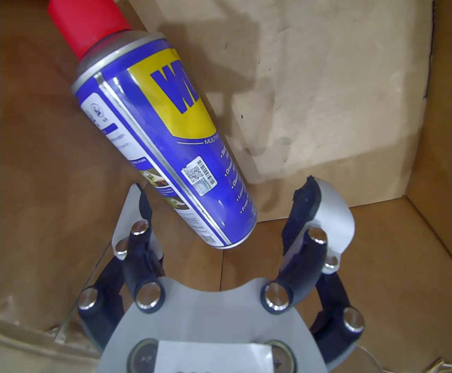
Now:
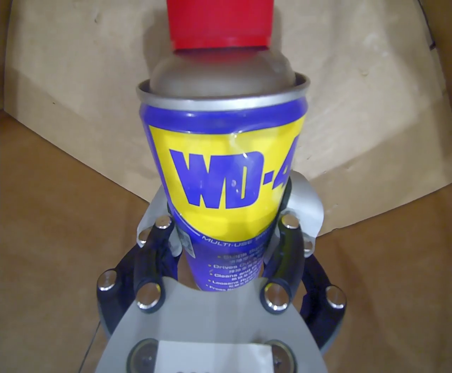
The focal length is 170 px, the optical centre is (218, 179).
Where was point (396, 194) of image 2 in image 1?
[362, 195]
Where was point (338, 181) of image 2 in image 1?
[330, 172]
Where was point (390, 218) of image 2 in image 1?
[352, 212]
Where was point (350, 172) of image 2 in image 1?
[341, 168]
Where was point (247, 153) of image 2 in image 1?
moved
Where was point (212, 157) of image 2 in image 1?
moved
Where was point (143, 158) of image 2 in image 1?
hidden
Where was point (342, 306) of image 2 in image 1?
on the gripper
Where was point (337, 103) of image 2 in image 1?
[357, 111]
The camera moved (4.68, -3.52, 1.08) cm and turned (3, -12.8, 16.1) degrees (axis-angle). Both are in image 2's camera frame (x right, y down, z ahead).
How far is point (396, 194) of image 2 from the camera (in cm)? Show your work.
In image 1: (362, 195)
Lens distortion: too large to triangulate
Depth by eye ≈ 12.0 cm
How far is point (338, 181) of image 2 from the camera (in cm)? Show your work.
In image 1: (330, 172)
Lens distortion: too large to triangulate
Depth by eye ≈ 12.0 cm
